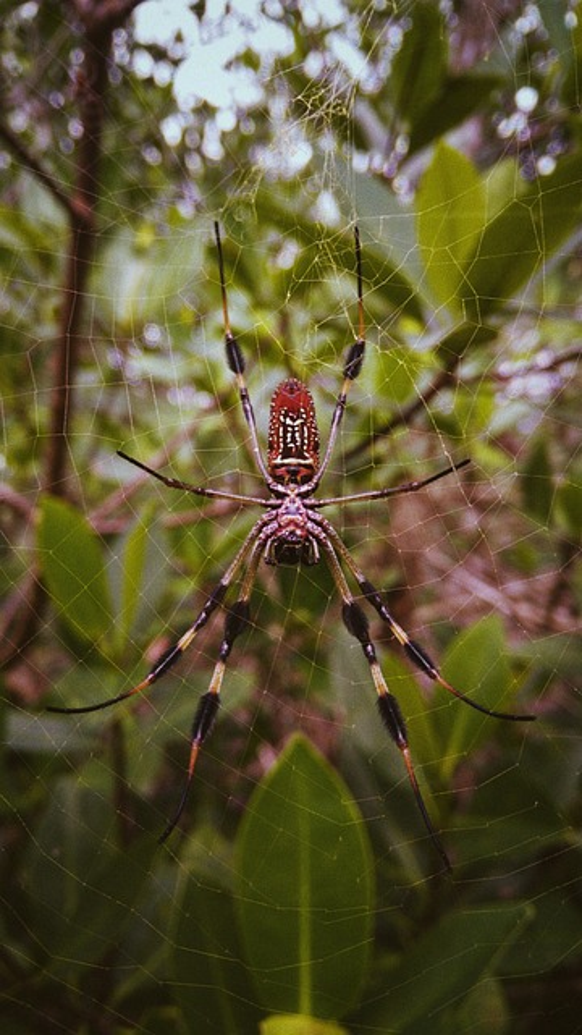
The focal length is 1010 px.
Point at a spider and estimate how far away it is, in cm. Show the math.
Pixel: (296, 544)
Opposite edges: (219, 228), (447, 869)
Size in the image = sqrt((447 - 219)**2 + (869 - 228)**2) = 680 px
Actual size ~ 11.5 cm
Depth = focal length * actual size / size in the image = 1010 * 11.5 / 680 = 17.1 cm
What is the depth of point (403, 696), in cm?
14.9
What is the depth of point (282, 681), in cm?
20.9
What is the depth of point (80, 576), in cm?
15.3
